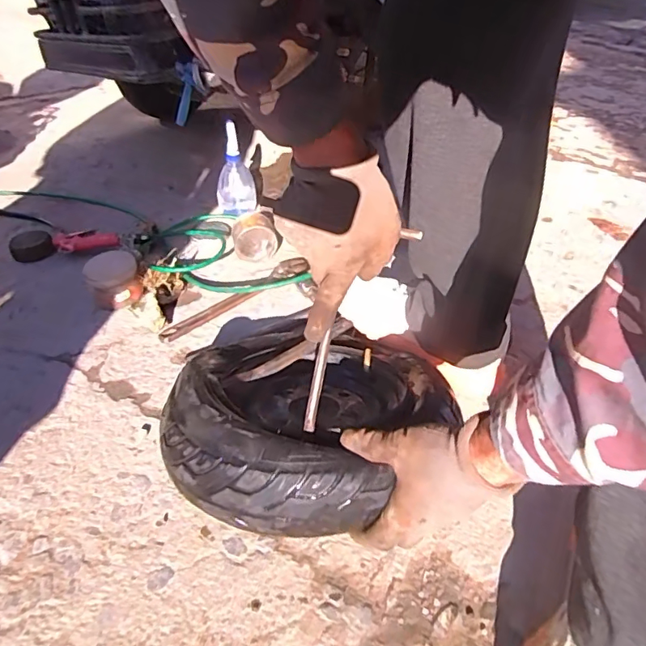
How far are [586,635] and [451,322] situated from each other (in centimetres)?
30.6

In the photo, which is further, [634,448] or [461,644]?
[461,644]

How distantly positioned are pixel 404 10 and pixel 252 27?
0.205 meters

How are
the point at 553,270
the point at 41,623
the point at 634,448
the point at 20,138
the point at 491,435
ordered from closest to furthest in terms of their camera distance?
the point at 634,448
the point at 491,435
the point at 41,623
the point at 553,270
the point at 20,138

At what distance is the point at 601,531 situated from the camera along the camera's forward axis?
439mm

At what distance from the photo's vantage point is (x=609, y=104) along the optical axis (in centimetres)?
173.2

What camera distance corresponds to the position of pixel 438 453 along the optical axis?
0.407 m

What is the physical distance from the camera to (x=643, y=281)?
0.251 meters

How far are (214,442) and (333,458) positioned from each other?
0.111m

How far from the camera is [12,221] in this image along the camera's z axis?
3.441 ft

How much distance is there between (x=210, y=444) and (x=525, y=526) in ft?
1.186

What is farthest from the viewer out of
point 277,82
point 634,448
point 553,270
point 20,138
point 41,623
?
point 20,138

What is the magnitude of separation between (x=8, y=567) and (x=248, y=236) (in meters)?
0.601

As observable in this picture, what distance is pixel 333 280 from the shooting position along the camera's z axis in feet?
1.440

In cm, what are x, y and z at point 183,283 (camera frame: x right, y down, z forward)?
(-24.6, -7.3, 87.7)

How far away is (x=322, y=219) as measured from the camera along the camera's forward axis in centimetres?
42.5

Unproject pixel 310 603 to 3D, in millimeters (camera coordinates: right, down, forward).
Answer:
(-12, 270, 526)

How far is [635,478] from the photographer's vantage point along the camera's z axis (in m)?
0.290

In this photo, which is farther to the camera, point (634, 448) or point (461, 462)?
point (461, 462)

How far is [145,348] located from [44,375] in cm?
14.0

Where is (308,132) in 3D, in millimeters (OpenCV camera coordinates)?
(-11, -149, 370)

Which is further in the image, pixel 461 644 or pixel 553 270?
pixel 553 270

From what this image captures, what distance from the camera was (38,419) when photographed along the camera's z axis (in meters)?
0.677
